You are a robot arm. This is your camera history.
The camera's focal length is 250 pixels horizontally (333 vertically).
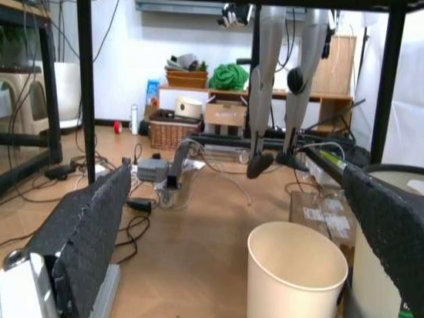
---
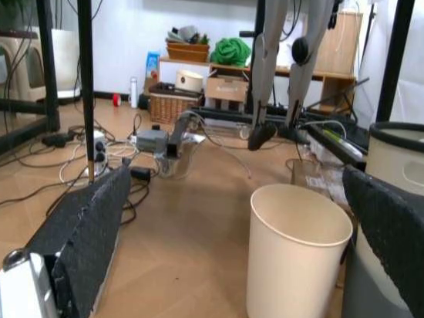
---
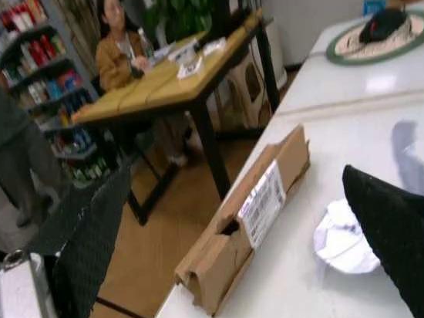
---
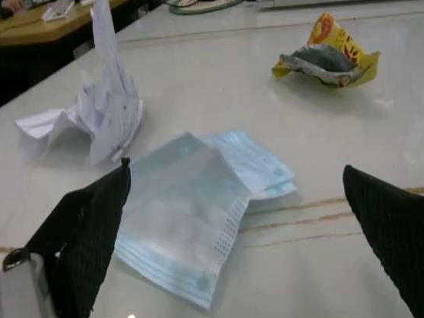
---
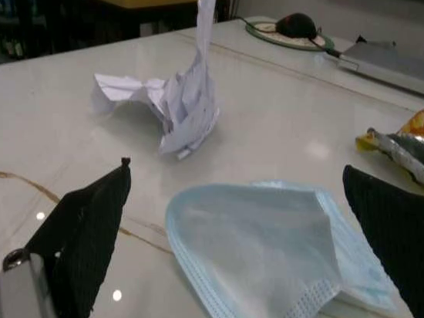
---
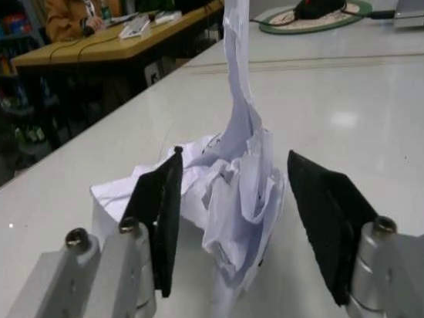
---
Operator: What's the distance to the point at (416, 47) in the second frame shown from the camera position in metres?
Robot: Its depth is about 1.57m.
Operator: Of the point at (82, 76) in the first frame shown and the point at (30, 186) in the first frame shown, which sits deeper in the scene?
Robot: The point at (30, 186) in the first frame shown, by depth.
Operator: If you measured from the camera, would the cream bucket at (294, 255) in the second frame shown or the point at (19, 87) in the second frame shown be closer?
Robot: The cream bucket at (294, 255) in the second frame shown, it seems.
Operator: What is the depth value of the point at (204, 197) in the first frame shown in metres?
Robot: Depth: 1.44m.
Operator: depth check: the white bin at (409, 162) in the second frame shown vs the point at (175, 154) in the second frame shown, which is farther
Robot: Farther: the point at (175, 154) in the second frame shown
